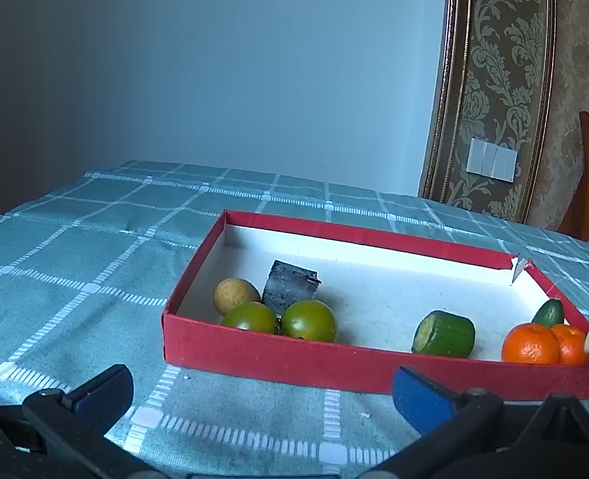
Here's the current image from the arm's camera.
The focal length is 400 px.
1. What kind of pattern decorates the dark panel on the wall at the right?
Pale leafy scrollwork
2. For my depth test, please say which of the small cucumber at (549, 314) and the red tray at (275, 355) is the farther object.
the small cucumber
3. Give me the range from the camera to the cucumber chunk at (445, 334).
231 millimetres
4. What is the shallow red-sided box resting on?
A cloth-covered table
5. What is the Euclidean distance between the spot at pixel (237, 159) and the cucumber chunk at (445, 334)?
746 millimetres
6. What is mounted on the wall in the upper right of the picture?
White switch panels
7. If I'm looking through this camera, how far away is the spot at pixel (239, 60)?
823 millimetres
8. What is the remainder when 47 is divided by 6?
5
